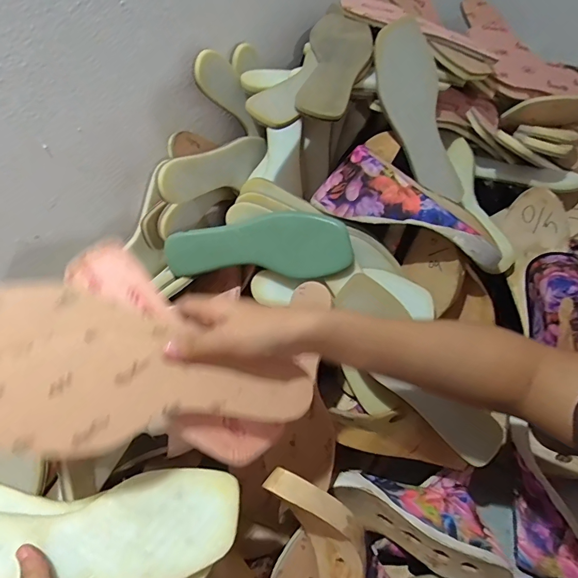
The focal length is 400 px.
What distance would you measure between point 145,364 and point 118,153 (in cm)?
29.0

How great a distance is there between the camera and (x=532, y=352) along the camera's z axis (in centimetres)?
32.7

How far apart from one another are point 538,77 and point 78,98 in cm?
66.6

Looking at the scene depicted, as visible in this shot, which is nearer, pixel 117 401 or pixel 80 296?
pixel 117 401

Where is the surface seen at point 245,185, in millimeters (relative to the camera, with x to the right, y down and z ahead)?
(-56, -135, 527)

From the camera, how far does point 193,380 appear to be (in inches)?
12.62

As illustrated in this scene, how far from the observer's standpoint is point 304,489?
367 mm

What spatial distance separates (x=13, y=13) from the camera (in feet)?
1.152

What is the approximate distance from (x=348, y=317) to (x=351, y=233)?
224 mm

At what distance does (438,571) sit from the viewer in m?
0.424

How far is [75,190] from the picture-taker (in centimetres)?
46.0

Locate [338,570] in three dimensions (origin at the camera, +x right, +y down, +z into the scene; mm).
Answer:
(49, 278, 399)

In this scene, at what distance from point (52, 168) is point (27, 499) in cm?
31.9

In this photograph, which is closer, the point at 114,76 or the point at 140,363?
the point at 140,363

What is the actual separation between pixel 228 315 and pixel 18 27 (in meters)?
0.319

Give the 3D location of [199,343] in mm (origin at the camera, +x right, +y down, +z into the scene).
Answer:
(-69, 42, 313)

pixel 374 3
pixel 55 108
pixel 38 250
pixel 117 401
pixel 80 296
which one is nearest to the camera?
pixel 117 401

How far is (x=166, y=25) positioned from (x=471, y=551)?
25.25 inches

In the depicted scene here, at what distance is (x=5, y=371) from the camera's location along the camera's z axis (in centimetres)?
28.6

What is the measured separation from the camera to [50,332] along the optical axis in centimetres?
30.4

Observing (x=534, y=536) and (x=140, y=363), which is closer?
(x=140, y=363)

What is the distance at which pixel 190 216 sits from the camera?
0.579 metres

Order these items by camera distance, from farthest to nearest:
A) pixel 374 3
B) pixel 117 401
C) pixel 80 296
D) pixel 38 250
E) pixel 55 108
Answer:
1. pixel 374 3
2. pixel 38 250
3. pixel 55 108
4. pixel 80 296
5. pixel 117 401
